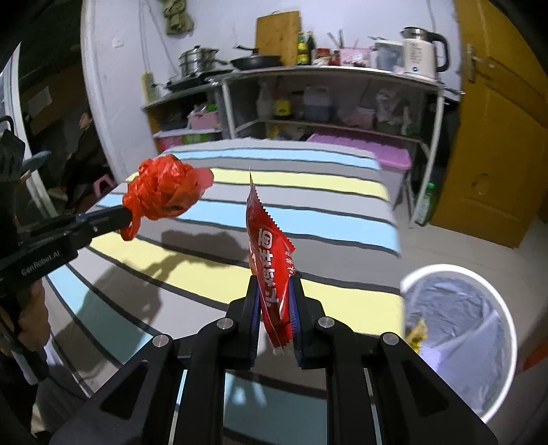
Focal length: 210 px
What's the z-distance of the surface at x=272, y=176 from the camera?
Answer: 13.5 inches
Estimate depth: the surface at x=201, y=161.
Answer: 17.1 inches
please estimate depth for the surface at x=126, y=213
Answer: 5.7 inches
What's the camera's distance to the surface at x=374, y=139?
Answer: 39.4 inches
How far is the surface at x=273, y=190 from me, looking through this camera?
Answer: 12.3 inches
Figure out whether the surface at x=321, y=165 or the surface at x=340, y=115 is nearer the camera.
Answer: The surface at x=321, y=165
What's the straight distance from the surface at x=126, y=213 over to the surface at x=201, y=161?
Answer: 12.6 inches
